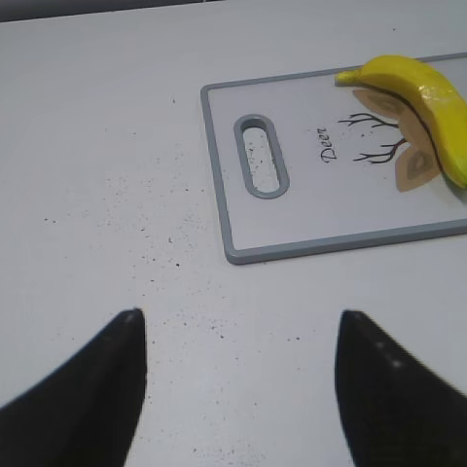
If the banana were nudged away from the picture's centre line, which way would it travel, right or left?
right
Which vertical rule-of-thirds line is the banana nearer to: left or right?
right
